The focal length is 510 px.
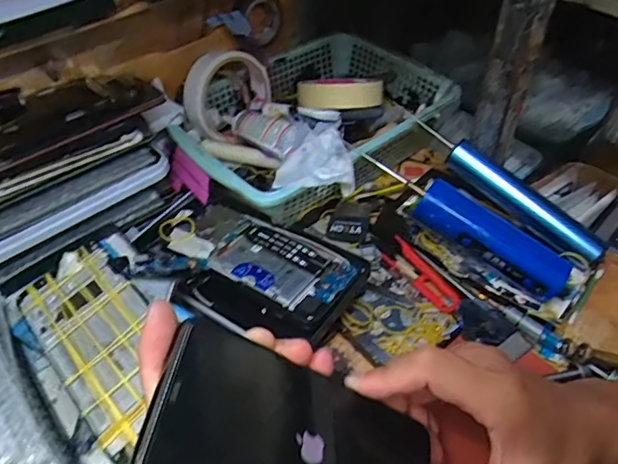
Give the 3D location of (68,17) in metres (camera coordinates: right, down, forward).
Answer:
(-0.167, -0.149, 0.352)

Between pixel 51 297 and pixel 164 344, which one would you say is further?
pixel 51 297

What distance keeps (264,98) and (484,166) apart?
237 millimetres

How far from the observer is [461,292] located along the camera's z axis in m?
0.42

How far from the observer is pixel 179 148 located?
1.528ft

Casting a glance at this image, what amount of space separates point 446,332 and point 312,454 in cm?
20.1

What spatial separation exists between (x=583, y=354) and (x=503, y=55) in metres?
0.23

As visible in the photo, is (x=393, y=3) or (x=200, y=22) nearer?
(x=200, y=22)

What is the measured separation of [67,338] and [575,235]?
0.40 m

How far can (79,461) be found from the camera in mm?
304

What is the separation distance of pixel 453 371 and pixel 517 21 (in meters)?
0.27

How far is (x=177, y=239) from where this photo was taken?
1.386 ft

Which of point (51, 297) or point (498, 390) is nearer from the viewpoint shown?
point (498, 390)

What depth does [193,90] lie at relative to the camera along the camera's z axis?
483 millimetres

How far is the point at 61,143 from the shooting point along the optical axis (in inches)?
15.29

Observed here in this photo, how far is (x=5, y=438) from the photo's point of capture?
24.0cm

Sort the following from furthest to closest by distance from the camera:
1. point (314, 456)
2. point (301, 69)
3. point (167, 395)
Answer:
point (301, 69) → point (314, 456) → point (167, 395)

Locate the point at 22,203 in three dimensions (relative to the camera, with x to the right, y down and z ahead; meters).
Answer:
(-0.222, -0.022, 0.393)

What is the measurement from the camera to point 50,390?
1.105 ft

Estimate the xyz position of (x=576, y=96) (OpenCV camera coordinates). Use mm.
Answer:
(415, -211, 788)

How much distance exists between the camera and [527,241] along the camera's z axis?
41.3 cm

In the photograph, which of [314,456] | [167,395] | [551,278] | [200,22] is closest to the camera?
[167,395]

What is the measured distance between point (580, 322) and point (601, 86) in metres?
0.51
